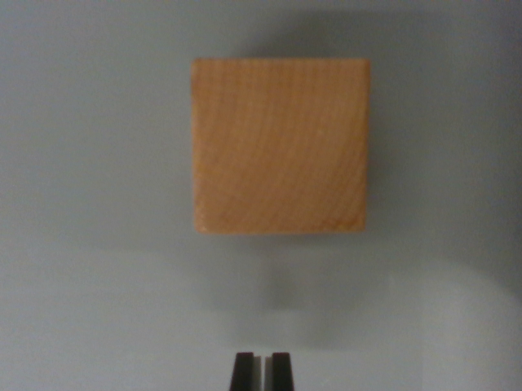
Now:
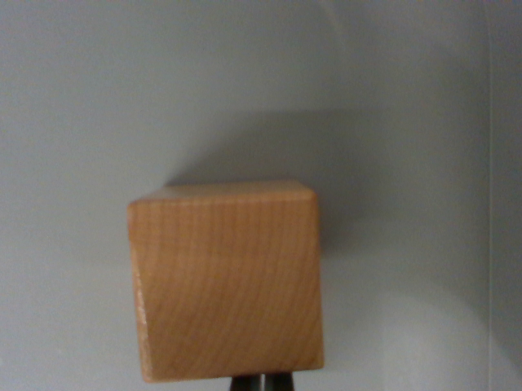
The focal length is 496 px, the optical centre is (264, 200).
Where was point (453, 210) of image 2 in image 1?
[487, 31]
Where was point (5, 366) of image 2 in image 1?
[47, 184]
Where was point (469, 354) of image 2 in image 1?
[501, 179]
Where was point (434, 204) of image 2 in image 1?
[468, 25]
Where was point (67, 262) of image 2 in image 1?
[109, 80]
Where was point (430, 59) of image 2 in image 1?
out of view
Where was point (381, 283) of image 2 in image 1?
[415, 105]
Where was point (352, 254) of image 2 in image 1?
[387, 76]
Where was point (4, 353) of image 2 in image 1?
[47, 171]
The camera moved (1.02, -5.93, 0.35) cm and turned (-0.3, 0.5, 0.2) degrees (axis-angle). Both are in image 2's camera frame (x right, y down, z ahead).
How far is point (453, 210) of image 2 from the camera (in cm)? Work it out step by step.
In image 1: (487, 31)
Lens distortion: small
Without the rotation = (487, 31) rotated by (0.3, -0.5, -0.2) degrees = (482, 28)
Parallax in y = 28 − 210 = -182 px
Pixels from centre = 28 − 200 = -172 px
Depth = (focal length × move down − pixels from centre × move ahead) / parallax = (496 × (-5.93) − (-172) × 0.35) / (-182) = (-2941.28 − (-60.2)) / (-182) = -2881.08 / (-182) = 15.8 cm
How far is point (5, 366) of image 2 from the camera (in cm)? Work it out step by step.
In image 1: (47, 184)
Lens distortion: small
Without the rotation = (47, 184) rotated by (0.3, -0.5, -0.2) degrees = (42, 182)
Parallax in y = 182 − 366 = -184 px
Pixels from centre = 182 − 200 = -18 px
Depth = (focal length × move down − pixels from centre × move ahead) / parallax = (496 × (-5.93) − (-18) × 0.35) / (-184) = (-2941.28 − (-6.3)) / (-184) = -2934.98 / (-184) = 16.0 cm
